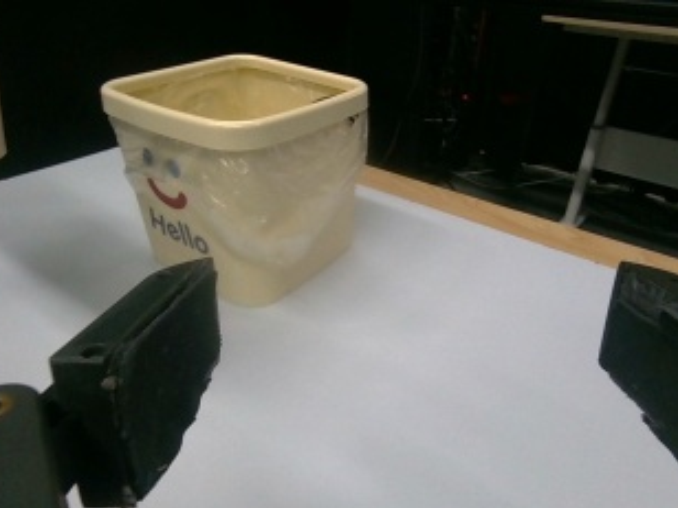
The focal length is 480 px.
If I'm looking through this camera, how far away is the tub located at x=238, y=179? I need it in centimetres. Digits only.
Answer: 30.9
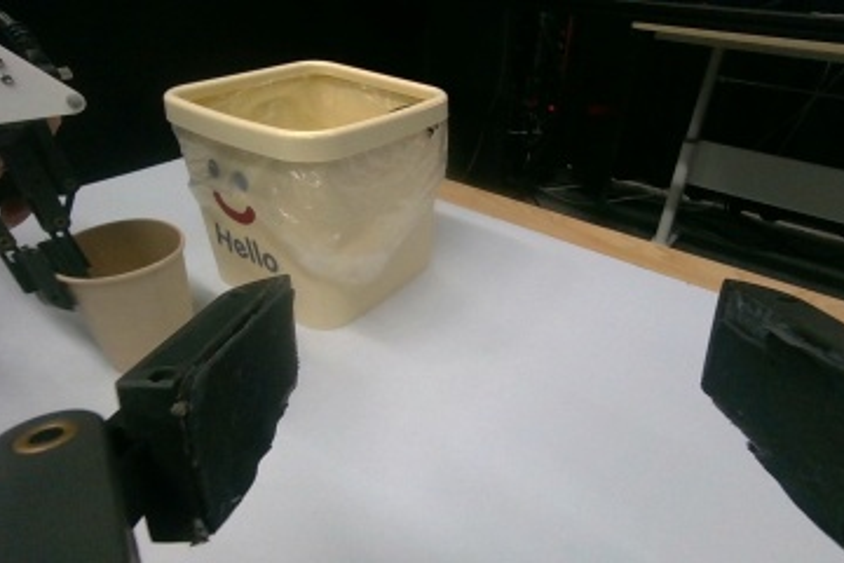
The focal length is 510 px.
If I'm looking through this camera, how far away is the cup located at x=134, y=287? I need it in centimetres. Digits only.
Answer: 28.6
